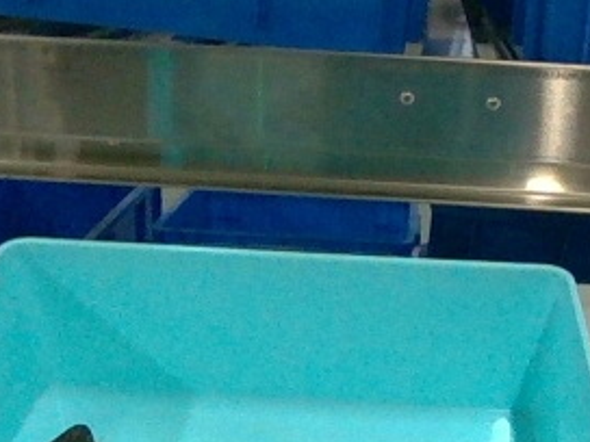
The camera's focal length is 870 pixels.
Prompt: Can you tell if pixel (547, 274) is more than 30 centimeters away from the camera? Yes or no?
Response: Yes

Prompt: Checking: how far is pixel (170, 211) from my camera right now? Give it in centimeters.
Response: 146 centimeters

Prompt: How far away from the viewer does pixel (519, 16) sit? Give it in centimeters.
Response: 57 centimeters

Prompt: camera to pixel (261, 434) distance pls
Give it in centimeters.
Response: 49 centimeters

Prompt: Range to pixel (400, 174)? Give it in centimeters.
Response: 57 centimeters

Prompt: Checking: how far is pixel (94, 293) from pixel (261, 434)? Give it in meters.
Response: 0.12 meters

